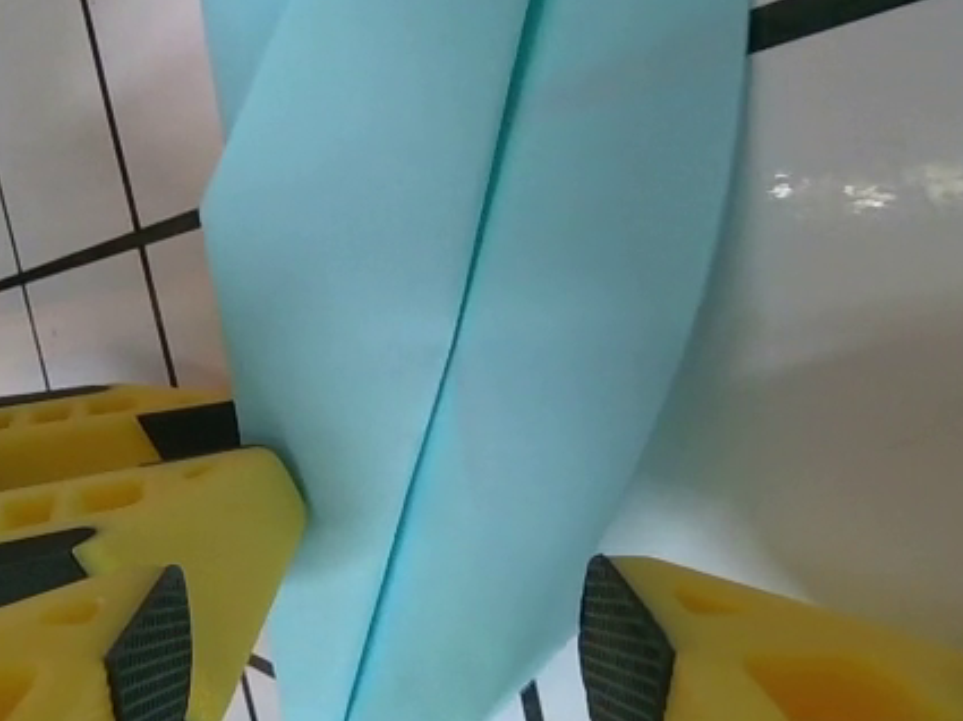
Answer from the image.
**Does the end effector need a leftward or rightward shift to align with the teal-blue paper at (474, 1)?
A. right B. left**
A. right

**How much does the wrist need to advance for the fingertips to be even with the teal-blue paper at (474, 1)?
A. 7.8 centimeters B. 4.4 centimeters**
B. 4.4 centimeters

